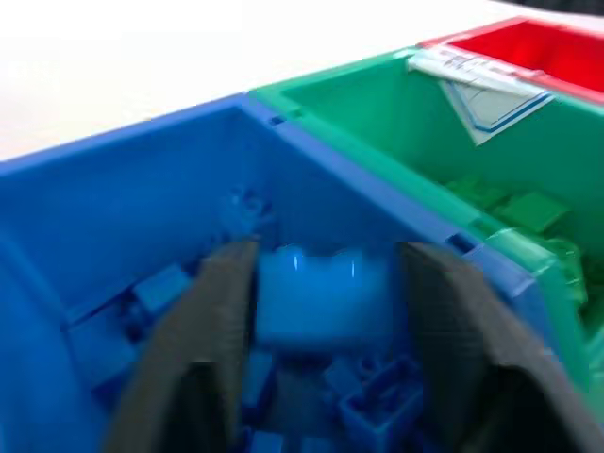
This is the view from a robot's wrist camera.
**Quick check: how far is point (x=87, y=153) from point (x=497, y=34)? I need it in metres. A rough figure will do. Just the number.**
0.30

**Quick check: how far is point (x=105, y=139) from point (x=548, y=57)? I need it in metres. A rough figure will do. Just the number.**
0.34

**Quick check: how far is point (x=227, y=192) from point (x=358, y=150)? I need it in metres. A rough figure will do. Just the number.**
0.08

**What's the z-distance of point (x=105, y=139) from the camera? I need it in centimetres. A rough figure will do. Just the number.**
16

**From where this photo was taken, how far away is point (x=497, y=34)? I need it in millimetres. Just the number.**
283

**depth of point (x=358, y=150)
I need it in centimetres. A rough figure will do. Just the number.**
15

